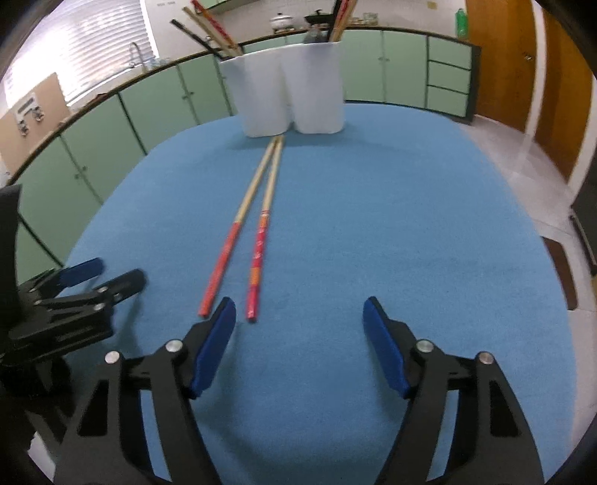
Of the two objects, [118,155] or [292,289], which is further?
[118,155]

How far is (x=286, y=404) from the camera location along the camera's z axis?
9.7cm

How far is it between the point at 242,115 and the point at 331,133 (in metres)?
0.125

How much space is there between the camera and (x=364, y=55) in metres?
1.325

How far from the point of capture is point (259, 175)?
0.731 ft

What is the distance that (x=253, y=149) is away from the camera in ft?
0.895

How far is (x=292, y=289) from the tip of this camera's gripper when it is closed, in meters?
0.015

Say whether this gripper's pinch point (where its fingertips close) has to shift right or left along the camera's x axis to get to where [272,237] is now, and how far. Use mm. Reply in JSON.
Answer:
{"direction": "left", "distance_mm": 21}

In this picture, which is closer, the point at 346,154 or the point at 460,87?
the point at 346,154

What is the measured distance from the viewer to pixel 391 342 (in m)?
0.076

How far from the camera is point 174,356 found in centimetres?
6.4

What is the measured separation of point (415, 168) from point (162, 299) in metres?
0.258

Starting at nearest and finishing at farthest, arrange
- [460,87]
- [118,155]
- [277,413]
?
1. [277,413]
2. [118,155]
3. [460,87]

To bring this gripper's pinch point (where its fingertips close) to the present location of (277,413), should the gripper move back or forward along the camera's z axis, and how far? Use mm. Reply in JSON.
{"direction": "back", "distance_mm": 35}

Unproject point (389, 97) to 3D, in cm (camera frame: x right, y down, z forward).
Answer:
(76.7, -125.3, 155.5)

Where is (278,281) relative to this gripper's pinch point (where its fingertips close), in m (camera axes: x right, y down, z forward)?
(-0.015, -0.013, 0.016)

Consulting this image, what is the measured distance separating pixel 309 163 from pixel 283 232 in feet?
0.322

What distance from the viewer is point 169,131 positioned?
123.4cm

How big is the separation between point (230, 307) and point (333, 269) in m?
0.069

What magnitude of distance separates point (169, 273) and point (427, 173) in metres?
0.254

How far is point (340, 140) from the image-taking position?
254 millimetres

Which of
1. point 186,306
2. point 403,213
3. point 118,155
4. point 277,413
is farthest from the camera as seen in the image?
point 118,155

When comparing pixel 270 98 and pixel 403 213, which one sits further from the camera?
pixel 270 98

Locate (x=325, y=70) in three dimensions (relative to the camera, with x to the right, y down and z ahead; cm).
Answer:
(2.8, -19.6, 20.2)

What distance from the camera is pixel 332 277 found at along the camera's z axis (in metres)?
0.142

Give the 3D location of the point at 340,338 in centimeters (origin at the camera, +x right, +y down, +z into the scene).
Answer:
(2.2, 5.1, 11.6)
